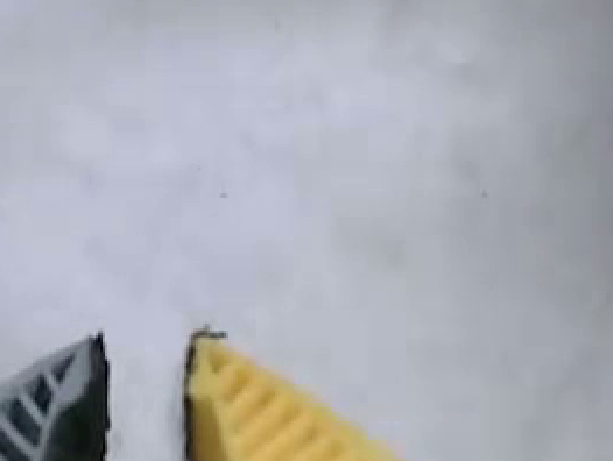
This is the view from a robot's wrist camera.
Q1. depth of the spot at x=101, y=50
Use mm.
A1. Maybe 204 millimeters.

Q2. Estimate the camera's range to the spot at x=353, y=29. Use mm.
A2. Estimated at 208 millimeters.

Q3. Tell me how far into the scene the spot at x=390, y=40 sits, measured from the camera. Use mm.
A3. I'd say 208 millimeters.

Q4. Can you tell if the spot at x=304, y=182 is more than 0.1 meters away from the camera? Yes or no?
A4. yes

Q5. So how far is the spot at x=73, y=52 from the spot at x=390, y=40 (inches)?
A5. Around 2.5 inches.

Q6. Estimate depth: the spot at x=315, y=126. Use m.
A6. Maybe 0.199 meters.

